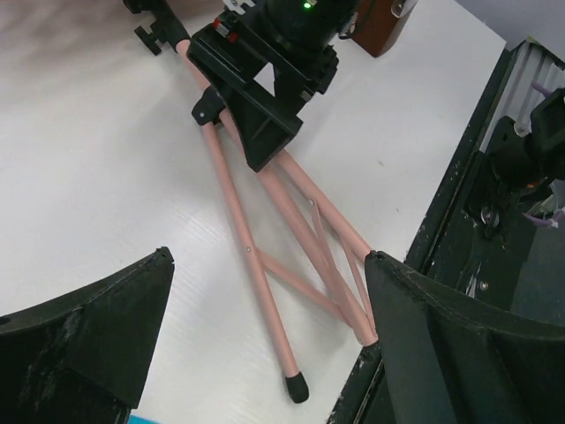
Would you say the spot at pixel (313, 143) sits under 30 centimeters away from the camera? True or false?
False
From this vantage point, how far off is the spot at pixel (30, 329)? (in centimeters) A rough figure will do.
7
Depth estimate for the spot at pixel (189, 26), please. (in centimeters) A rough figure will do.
44
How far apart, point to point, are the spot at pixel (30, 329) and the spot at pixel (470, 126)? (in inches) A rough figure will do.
23
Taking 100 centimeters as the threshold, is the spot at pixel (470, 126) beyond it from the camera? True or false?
False
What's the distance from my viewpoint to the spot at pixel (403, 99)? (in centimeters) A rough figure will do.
51
